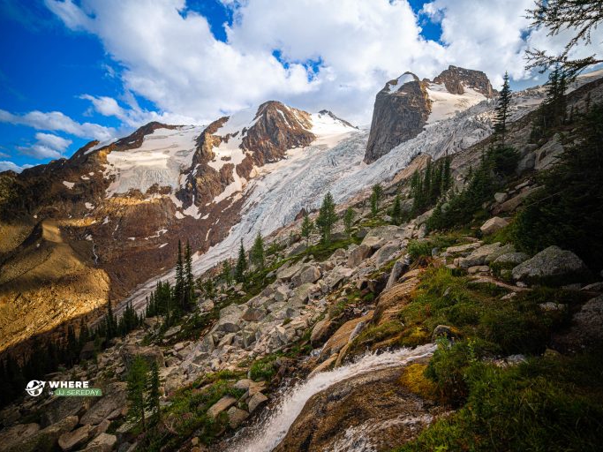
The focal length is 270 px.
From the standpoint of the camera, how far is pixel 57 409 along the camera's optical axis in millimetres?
25286

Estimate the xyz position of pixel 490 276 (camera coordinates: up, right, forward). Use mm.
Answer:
(-2140, 7954, 11264)

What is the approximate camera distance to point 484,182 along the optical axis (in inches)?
1100

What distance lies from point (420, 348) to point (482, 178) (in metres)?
26.3

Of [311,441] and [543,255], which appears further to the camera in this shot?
[543,255]

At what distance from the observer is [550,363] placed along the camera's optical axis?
5.05m

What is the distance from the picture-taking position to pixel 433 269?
13528 millimetres

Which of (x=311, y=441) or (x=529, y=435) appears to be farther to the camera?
(x=311, y=441)

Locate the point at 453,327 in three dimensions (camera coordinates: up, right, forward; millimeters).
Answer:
(-3108, 4671, 8245)

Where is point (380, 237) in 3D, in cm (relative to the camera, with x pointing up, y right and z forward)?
(-167, 1091, 3730)

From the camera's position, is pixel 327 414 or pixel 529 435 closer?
pixel 529 435

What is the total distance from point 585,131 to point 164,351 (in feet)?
149

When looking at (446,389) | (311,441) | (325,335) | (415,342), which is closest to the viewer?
(446,389)

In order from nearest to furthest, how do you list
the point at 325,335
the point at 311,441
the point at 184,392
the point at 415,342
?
the point at 311,441 → the point at 415,342 → the point at 325,335 → the point at 184,392

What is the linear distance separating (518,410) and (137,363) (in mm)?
20198

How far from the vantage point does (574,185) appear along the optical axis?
10719mm

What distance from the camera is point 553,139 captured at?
31491 millimetres

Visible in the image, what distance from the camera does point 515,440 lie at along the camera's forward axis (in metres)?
3.92

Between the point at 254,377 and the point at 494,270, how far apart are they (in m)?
13.0

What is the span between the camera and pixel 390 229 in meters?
40.9

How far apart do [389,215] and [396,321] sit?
5784cm

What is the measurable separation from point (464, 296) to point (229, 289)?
57631mm

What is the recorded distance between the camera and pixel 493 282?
1026 cm
